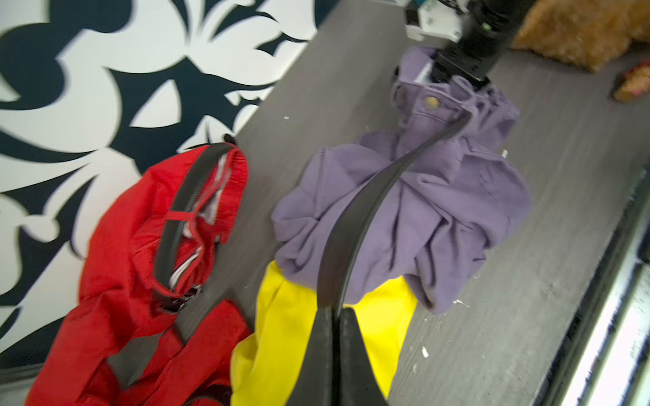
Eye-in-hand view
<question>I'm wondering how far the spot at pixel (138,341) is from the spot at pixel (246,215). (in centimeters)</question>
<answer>31.5</answer>
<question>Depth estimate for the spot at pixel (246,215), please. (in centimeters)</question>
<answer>50.1</answer>
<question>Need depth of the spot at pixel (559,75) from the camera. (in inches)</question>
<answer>15.8</answer>
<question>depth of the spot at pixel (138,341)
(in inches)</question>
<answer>18.1</answer>
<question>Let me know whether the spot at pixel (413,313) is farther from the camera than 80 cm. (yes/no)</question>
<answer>No.</answer>
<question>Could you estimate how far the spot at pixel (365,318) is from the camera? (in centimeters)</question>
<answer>31.1</answer>
